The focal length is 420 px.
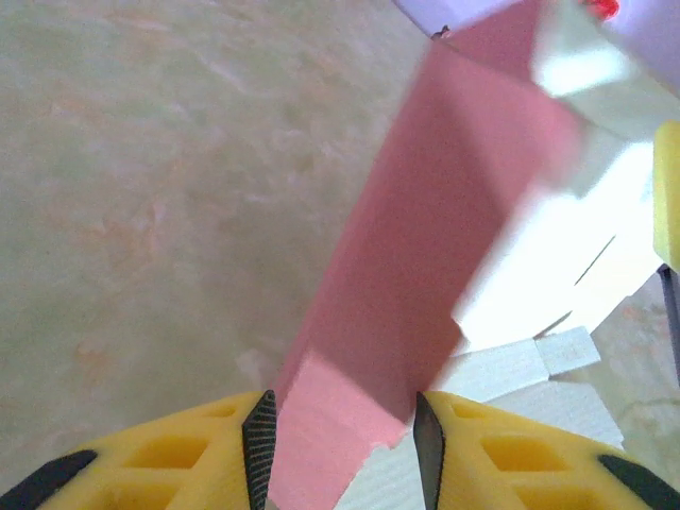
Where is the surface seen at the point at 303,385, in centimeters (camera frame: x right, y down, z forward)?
(-0.9, 3.1, 9.8)

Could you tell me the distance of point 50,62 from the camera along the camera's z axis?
18.9 cm

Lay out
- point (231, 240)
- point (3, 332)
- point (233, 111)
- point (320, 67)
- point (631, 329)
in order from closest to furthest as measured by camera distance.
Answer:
point (3, 332), point (231, 240), point (233, 111), point (320, 67), point (631, 329)

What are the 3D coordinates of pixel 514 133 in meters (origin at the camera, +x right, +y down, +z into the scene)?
(0.030, -0.021, 0.071)

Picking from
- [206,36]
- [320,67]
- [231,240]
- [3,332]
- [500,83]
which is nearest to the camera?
[500,83]

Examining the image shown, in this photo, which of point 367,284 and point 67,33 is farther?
point 67,33

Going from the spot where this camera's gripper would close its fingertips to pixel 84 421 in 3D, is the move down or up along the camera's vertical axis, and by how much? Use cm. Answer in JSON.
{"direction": "down", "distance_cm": 2.0}

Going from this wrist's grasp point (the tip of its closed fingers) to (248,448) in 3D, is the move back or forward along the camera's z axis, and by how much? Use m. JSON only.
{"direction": "back", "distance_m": 0.022}

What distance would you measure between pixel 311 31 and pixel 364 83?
0.065 m

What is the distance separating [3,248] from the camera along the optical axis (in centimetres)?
13.7

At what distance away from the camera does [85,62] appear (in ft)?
0.660

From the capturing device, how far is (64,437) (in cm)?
11.8

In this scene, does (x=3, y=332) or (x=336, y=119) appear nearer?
(x=3, y=332)

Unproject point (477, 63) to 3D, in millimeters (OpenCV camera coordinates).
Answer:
(23, -32, 70)

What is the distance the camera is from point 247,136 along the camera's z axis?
236 mm

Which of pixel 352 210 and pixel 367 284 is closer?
pixel 367 284

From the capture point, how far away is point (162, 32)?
0.247 metres

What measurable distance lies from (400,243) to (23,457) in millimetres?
116

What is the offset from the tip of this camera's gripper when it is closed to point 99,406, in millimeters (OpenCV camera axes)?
(-75, 17, 32)

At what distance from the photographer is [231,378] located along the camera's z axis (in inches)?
6.08

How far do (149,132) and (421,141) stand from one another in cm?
16.8

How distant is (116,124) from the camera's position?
0.190m

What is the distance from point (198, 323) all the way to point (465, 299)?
0.113m

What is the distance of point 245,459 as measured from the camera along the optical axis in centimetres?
7.1

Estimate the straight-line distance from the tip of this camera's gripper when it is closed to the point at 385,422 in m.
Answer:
0.013

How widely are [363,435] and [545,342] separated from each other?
19.6 centimetres

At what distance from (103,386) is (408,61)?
444 mm
